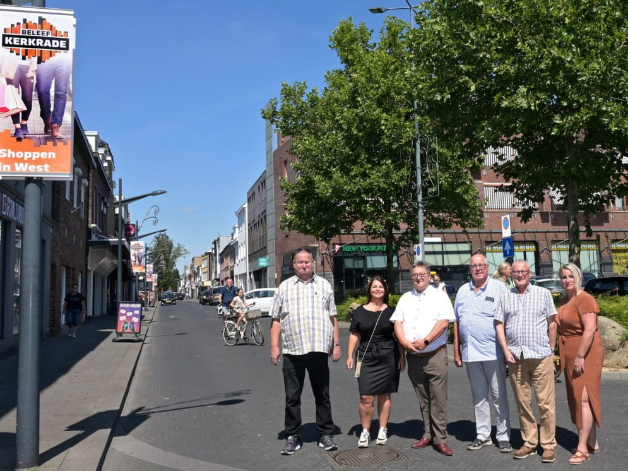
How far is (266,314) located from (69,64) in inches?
1105

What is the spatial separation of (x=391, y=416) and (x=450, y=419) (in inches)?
27.3

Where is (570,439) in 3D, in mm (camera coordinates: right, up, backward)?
(2532, -2017, -5953)

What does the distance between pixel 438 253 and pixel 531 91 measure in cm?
2857

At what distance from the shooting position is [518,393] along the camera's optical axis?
545 cm

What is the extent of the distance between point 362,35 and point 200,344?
14.7 m

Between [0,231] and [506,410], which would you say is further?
[0,231]

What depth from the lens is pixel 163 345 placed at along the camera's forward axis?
18289mm

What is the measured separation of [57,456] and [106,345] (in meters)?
12.1

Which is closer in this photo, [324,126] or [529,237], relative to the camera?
[324,126]

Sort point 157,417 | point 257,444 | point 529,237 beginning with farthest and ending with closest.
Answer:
point 529,237, point 157,417, point 257,444

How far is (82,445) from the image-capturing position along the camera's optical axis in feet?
19.2

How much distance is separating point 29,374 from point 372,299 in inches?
120

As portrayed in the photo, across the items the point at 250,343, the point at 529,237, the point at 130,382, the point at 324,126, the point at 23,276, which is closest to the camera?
the point at 23,276

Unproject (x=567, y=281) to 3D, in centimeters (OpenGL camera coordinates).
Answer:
(232, -42, -552)

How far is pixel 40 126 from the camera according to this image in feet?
17.2

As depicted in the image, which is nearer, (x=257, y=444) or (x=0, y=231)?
(x=257, y=444)

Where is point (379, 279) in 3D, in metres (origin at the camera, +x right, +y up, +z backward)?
(0.63, -0.42, -5.75)

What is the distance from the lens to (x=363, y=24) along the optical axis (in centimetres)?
2532

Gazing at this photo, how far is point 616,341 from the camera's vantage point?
1020cm

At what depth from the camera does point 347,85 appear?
2372 centimetres

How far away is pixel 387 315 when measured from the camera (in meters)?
5.71

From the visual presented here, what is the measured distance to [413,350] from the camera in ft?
18.1
